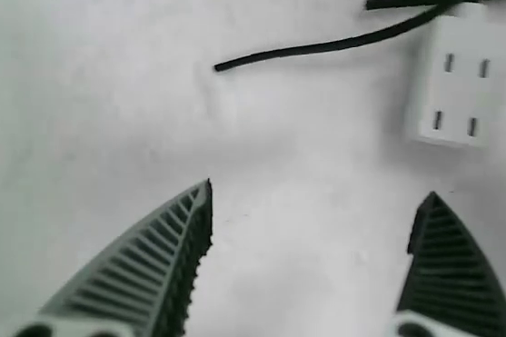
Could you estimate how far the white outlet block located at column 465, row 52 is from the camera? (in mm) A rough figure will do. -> The camera is separated from the white outlet block located at column 465, row 52 by 168 millimeters.
